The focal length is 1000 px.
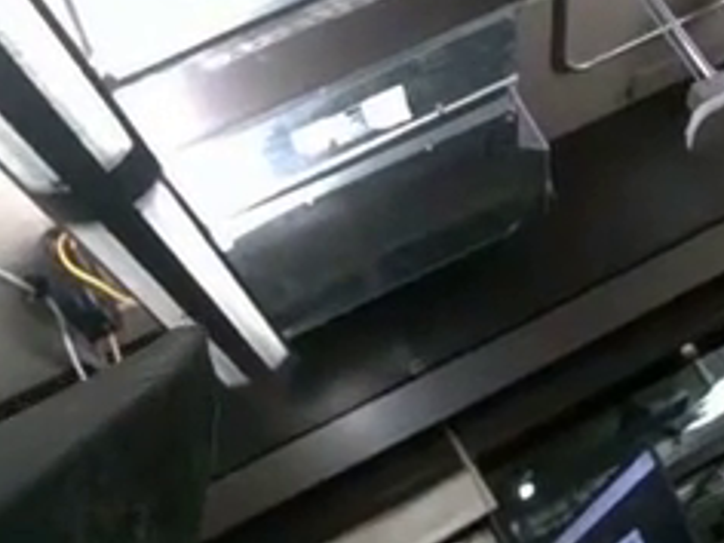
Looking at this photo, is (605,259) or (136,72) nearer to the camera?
(136,72)

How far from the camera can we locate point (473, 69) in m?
2.960

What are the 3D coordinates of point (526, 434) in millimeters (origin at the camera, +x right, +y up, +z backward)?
(598, -579, -3559)

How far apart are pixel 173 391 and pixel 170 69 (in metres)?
2.484

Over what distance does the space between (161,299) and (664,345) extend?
1.913 meters

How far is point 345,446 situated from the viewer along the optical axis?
141.32 inches

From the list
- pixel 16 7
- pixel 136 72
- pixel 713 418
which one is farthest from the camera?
pixel 713 418

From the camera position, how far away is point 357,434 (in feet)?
11.792

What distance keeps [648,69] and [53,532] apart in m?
4.011

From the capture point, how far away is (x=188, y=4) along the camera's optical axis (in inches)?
91.17

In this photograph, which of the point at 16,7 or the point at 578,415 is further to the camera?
the point at 578,415

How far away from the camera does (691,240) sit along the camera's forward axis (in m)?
3.595

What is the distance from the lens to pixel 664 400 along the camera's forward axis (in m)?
3.597

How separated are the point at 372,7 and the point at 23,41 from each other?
1.177 meters

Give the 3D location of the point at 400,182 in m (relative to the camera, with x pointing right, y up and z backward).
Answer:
(0.142, 0.306, -3.391)

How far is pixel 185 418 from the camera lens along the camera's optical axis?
0.100 meters

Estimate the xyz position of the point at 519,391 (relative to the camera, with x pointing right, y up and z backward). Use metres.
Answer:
(0.580, -0.428, -3.577)

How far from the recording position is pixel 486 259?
3.747 metres

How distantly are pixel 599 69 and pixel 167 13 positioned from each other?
1.934m

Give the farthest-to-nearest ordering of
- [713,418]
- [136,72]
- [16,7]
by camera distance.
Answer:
[713,418] > [136,72] > [16,7]

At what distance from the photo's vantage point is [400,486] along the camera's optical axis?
141.09 inches

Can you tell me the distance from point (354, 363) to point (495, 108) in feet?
3.580
